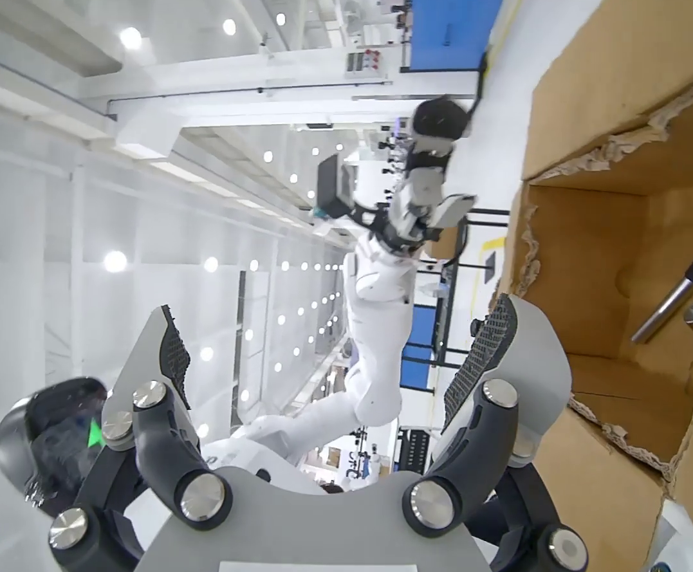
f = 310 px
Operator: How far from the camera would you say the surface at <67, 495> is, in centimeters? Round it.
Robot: approximately 39 cm
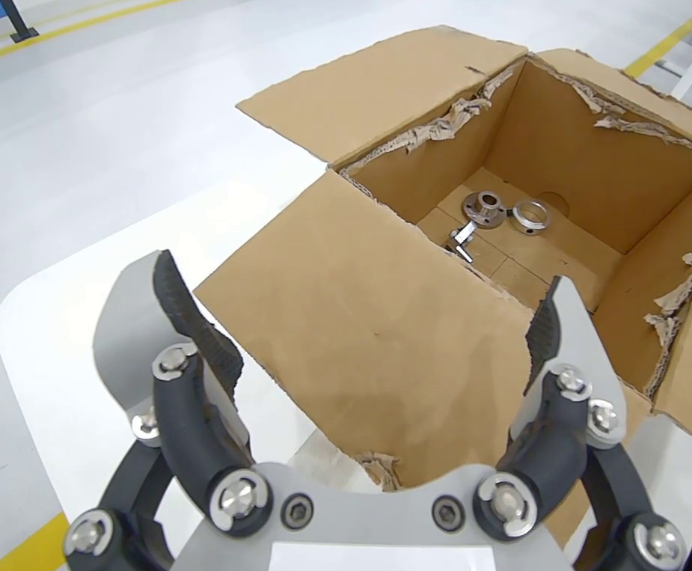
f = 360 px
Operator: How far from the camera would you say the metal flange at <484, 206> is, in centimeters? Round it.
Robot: approximately 43 cm
